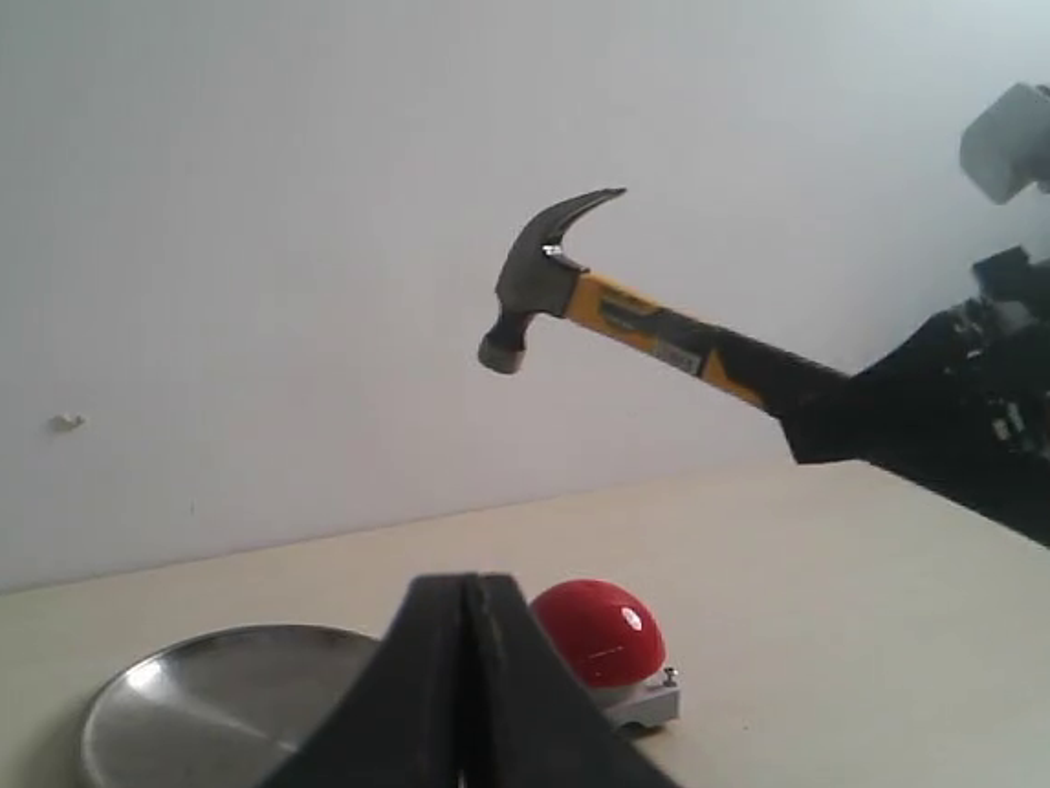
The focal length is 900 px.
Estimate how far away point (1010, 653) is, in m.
0.674
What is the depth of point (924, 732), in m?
0.564
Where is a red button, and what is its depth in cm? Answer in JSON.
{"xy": [600, 627], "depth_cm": 52.7}
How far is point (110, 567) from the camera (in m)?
0.703
